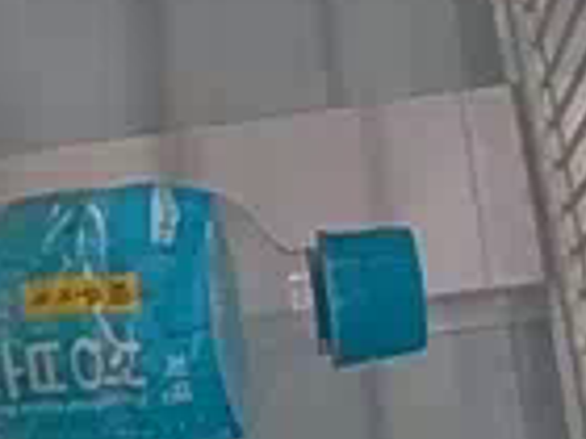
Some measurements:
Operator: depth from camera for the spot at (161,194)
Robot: ~20.3 centimeters
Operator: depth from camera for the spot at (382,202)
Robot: ~36.7 centimeters
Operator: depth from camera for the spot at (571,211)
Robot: ~34.1 centimeters
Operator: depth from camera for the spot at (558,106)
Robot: ~34.5 centimeters
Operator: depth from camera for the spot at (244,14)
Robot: ~40.3 centimeters
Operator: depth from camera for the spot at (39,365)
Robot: ~18.8 centimeters
